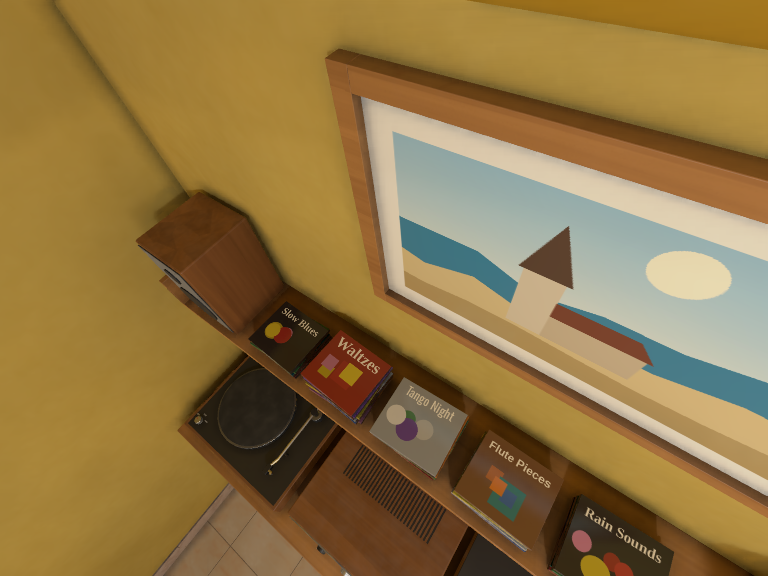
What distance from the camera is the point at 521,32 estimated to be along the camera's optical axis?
235 mm

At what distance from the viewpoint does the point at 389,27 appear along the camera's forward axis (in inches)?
11.24

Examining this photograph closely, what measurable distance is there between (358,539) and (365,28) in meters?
1.059

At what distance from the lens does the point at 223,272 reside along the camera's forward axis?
78.8cm

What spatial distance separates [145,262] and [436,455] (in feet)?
2.715

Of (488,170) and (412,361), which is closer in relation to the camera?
(488,170)

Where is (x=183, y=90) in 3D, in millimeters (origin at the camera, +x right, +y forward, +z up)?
(-300, 557, 296)

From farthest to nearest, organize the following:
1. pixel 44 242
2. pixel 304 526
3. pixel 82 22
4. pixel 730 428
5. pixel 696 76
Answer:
pixel 304 526, pixel 44 242, pixel 82 22, pixel 730 428, pixel 696 76

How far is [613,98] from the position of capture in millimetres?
231

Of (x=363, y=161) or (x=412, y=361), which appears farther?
(x=412, y=361)

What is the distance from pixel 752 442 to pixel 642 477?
0.841 ft

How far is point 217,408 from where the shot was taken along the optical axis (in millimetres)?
1222

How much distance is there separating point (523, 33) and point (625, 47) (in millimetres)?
60

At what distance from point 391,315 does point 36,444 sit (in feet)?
3.131

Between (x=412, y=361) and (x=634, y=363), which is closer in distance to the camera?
(x=634, y=363)

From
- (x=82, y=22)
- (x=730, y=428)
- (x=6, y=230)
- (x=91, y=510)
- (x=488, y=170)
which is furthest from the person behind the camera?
(x=91, y=510)

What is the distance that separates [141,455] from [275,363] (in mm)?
756

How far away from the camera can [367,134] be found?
37.5 cm

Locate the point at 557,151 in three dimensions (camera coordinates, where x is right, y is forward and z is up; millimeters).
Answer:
(119, 255, 94)

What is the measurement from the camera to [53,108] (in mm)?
663

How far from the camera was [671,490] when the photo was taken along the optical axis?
1.801 ft

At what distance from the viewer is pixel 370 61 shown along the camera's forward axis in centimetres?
30.9

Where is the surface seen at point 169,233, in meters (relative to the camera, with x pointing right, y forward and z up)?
(-0.441, 0.765, 0.112)
